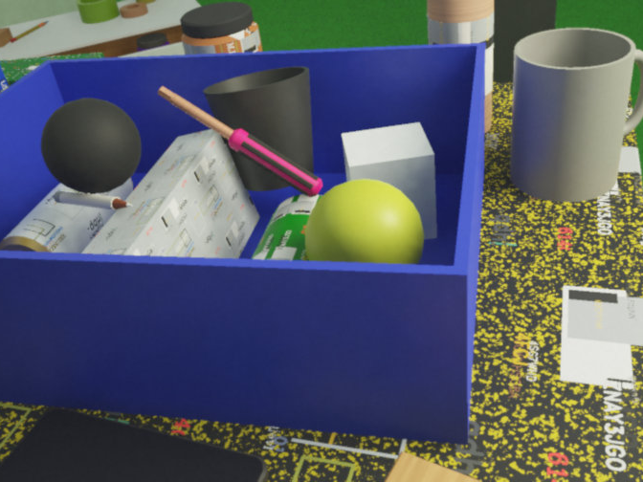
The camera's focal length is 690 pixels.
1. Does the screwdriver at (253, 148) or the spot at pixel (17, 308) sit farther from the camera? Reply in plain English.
Of the pair the screwdriver at (253, 148) and the spot at pixel (17, 308), the one farther out is the screwdriver at (253, 148).
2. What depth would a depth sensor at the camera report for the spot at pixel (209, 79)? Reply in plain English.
In camera coordinates, the spot at pixel (209, 79) has a depth of 0.613 m.
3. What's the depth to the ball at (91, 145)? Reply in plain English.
Along the camera's viewing axis, the ball at (91, 145) is 0.454 m out.
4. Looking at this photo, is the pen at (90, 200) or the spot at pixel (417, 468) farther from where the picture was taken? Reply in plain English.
Seen from the camera, of the pen at (90, 200) and the spot at pixel (417, 468) the further one is the pen at (90, 200).
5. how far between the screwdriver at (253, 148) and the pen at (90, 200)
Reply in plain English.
Going straight from the screwdriver at (253, 148) to the pen at (90, 200) covers 0.118 m.
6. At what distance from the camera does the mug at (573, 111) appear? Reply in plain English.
From where the picture was taken, the mug at (573, 111) is about 0.516 m away.
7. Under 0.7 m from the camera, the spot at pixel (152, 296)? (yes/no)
Yes.
